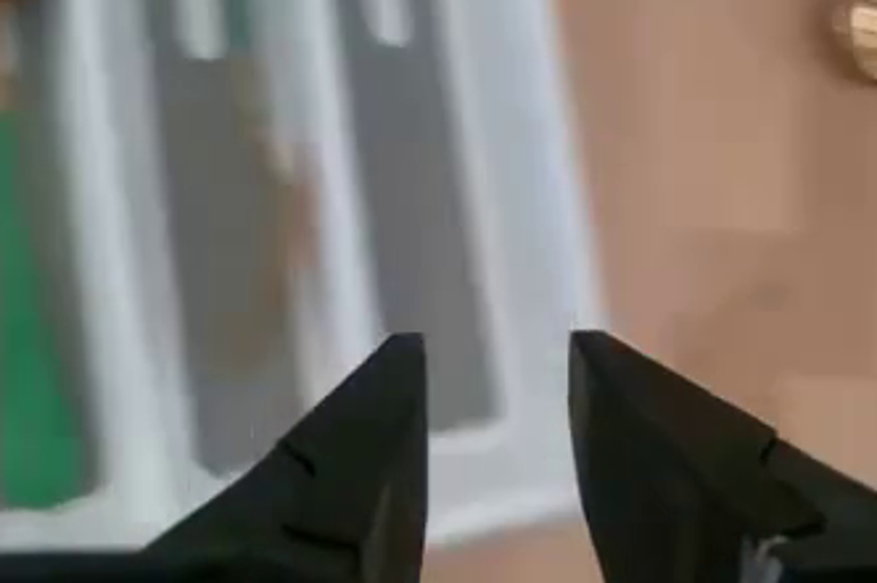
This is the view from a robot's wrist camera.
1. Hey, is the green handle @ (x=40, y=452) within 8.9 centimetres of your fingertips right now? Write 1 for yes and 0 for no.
0
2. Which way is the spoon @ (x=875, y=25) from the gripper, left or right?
right
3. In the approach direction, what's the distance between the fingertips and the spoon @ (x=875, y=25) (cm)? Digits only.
23.1
